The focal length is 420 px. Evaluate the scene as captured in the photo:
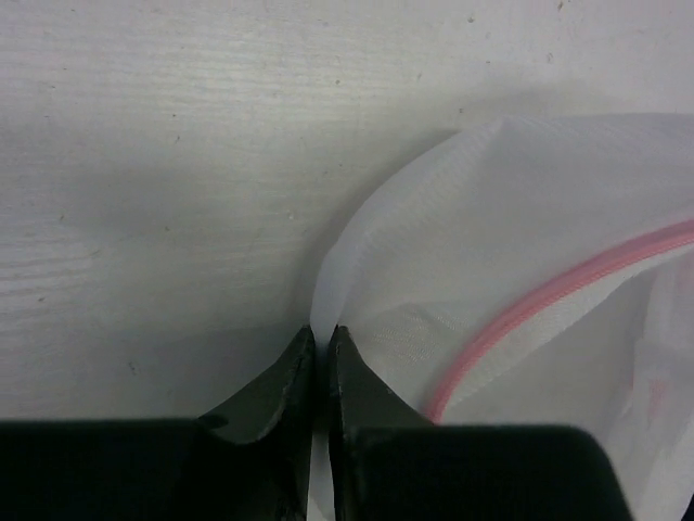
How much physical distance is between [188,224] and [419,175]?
0.08m

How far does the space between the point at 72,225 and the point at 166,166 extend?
2.9cm

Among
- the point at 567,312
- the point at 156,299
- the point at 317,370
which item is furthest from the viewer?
the point at 567,312

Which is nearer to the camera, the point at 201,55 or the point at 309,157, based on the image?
the point at 201,55

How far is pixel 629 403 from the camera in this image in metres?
0.26

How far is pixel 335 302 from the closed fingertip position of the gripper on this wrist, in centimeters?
1.1

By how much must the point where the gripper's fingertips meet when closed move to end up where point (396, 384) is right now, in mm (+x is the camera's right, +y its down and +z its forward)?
(26, 25, 25)

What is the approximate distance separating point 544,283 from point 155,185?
169 mm

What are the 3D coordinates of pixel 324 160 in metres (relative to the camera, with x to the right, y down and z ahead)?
(-0.010, -0.034, 0.137)

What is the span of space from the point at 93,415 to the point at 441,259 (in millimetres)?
131

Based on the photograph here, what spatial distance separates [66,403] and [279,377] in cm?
7.2

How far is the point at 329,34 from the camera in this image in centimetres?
12.8

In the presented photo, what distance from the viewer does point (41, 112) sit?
0.10 meters

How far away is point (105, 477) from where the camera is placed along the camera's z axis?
0.03 meters

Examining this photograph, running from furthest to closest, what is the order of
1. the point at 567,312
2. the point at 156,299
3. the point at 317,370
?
the point at 567,312 → the point at 156,299 → the point at 317,370

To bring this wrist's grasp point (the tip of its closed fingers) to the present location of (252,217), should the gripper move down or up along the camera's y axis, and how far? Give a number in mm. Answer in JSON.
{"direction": "up", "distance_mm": 39}

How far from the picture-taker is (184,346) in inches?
5.22

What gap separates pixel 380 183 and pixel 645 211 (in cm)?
15.5

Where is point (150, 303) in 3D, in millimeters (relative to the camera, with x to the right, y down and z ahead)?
(-61, 12, 125)

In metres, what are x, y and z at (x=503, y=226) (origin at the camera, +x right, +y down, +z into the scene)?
(0.063, -0.016, 0.179)

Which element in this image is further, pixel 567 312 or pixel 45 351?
pixel 567 312

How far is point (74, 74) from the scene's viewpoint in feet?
0.34

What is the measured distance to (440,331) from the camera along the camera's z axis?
0.18m

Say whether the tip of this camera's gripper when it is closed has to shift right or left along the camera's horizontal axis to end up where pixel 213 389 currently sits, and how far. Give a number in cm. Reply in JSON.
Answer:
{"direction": "left", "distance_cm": 3.9}

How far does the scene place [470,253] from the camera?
0.574ft

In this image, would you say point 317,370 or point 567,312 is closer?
point 317,370

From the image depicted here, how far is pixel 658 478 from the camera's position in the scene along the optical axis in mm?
305
